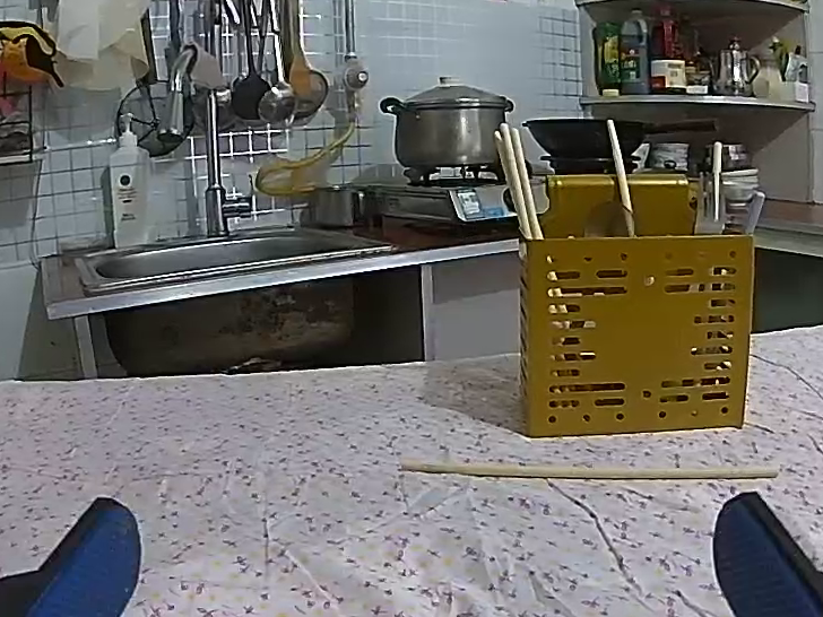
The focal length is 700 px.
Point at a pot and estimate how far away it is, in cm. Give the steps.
Location: (447, 132)
Edges: (393, 134), (507, 121)
Size in the image = √((507 - 393)² + (134 - 121)²) = 115 px
Real size ≈ 24.0 cm
Depth = focal length · real size / size in the image = 700 · 24.0 / 115 = 146.1 cm
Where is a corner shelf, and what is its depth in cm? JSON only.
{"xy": [695, 53], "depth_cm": 198.2}
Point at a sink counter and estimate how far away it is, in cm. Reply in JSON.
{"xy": [221, 268], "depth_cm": 102.6}
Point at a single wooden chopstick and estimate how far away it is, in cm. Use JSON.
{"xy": [588, 471], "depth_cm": 38.3}
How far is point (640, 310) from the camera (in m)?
0.425
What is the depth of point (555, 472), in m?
0.385
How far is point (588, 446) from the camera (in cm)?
41.9
